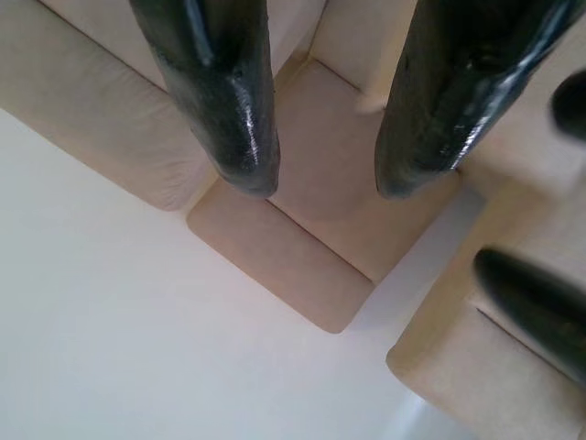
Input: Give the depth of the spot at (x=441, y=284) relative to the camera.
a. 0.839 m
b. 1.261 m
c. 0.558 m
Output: a. 0.839 m
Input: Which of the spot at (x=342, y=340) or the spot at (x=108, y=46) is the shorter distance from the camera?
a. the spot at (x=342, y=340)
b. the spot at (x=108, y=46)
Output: b. the spot at (x=108, y=46)
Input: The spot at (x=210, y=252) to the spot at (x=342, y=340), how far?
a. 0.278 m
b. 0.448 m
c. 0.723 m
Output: b. 0.448 m
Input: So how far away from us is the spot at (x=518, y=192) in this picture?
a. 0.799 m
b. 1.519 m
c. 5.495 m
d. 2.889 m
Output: a. 0.799 m
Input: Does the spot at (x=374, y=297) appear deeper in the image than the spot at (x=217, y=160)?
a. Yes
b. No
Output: a. Yes
